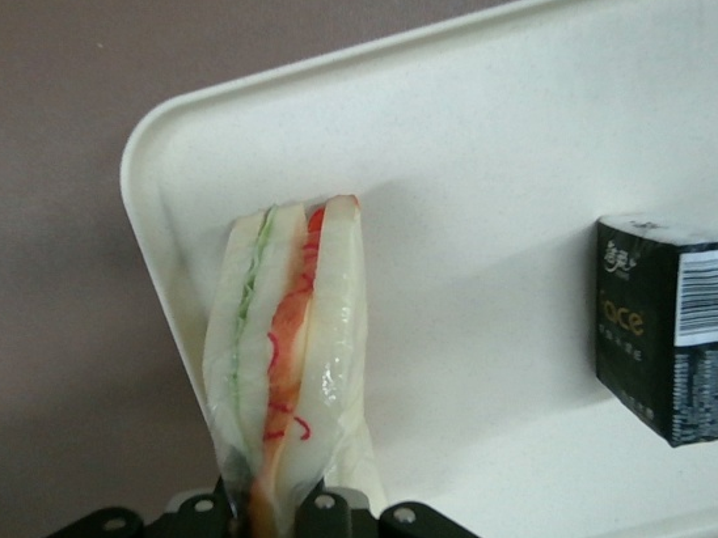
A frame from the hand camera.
Question: Calculate the distance from point column 716, row 60 to the tray seen at column 486, row 140. Answer in cm. Just the number.
Answer: 9.6

Question: Taking the sandwich seen at column 282, row 350 as the reference, how far behind it is the tray seen at column 486, row 140 in depth? Answer in cm. Just the number.
Answer: 7.3

Question: Along the viewing direction, how far away is point column 123, row 210? Answer in cm. Just the number.
Answer: 20.9

Question: For the log: distance between point column 596, row 204 and the sandwich seen at column 282, row 350? Answer in cm. Just the number.
Answer: 15.3

Question: camera to point column 549, row 512 distance pls
Answer in cm. Just the number.
Answer: 24.7

Question: Distance of point column 150, row 37 relative to point column 549, row 512? Answer in cm. Just the number.
Answer: 27.7

Question: I'd like to know which is nearer the camera: point column 160, row 428 or point column 150, row 37.
Answer: point column 150, row 37

Question: distance from camera to point column 596, row 204? Answer in cm. Just the number.
Answer: 21.6

